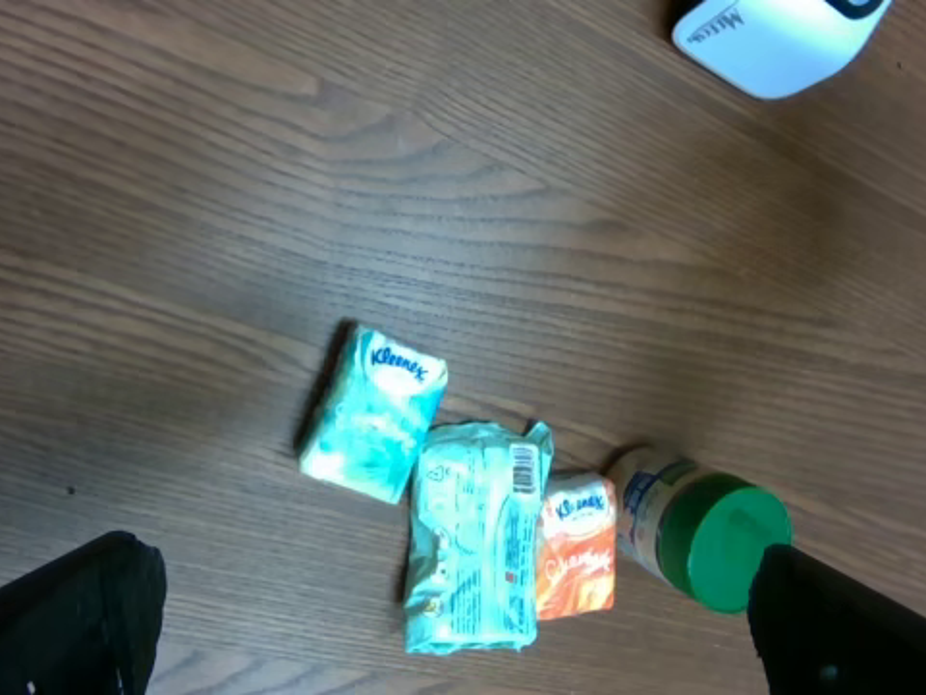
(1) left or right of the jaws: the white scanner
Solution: right
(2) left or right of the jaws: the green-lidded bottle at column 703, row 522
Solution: right
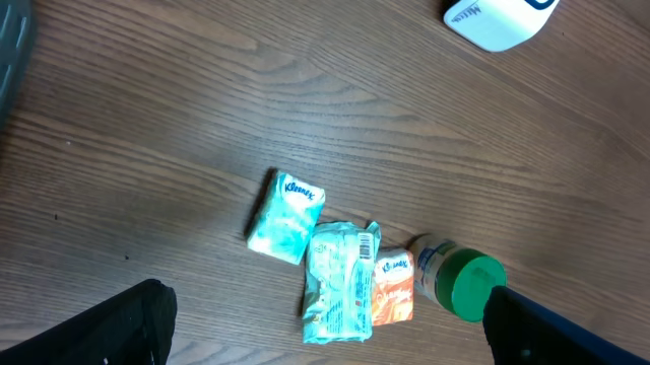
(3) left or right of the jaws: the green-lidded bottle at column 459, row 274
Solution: right
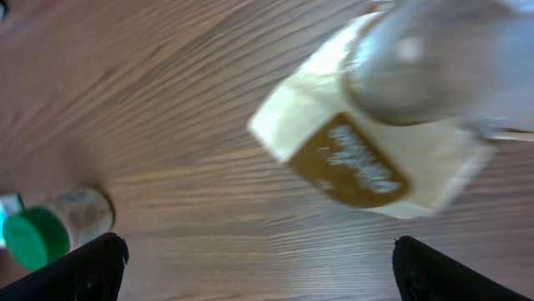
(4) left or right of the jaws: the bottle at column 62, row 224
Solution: left
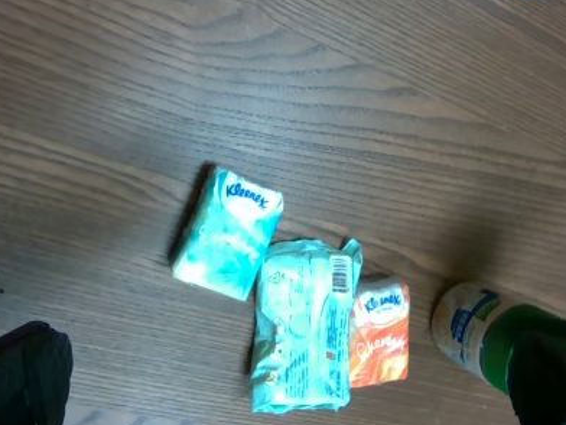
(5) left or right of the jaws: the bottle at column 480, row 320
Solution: right
